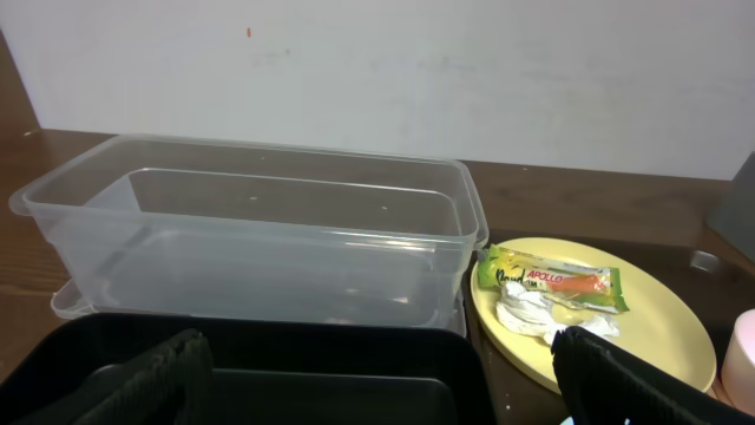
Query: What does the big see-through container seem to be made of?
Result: Clear plastic
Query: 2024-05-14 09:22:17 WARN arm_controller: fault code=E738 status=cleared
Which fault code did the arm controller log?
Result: E738
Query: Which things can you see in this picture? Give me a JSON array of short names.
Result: ["clear container", "black container", "round plate", "snack wrapper", "crumpled white tissue", "pink and white object", "black gripper fingers", "dark brown table", "white wall"]
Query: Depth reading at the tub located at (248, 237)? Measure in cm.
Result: 25.5 centimetres
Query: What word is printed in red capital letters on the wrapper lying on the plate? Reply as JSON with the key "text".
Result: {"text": "APOLLO"}
